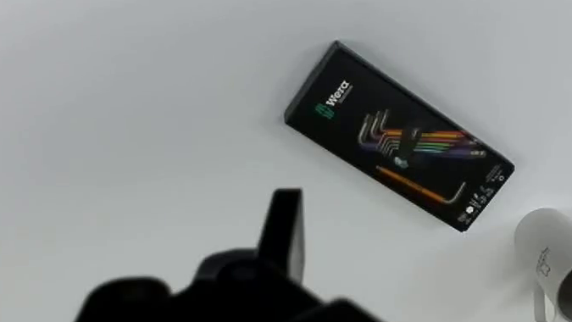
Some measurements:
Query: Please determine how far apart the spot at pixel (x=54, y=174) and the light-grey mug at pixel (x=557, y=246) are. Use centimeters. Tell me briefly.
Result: approx 53.6 centimetres
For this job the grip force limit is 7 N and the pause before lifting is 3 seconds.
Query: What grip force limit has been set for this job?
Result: The grip force limit is 7 N.
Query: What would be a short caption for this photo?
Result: Tool box and mug on a white surface
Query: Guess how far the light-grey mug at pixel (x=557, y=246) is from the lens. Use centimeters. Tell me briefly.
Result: Its depth is about 64.8 centimetres.
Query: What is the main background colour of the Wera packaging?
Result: Black
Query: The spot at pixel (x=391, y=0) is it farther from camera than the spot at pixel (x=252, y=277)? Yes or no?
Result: Yes.
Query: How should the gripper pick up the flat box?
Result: Grip it gently across its narrow width
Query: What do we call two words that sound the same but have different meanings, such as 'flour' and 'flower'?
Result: They are called homophones.
